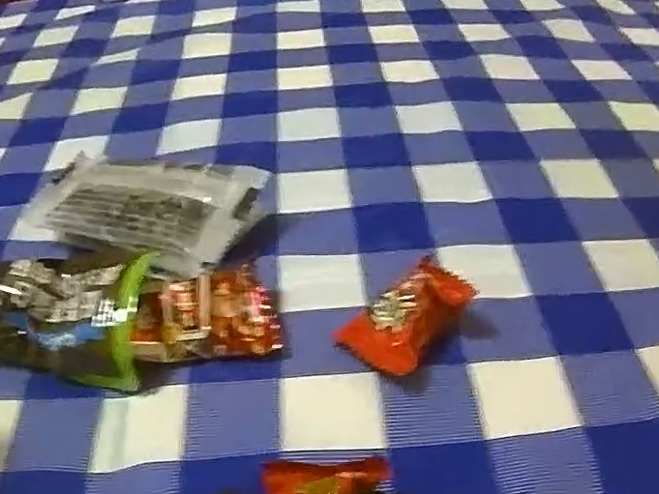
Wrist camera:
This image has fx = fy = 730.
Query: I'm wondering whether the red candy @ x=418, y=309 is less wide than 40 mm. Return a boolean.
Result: true
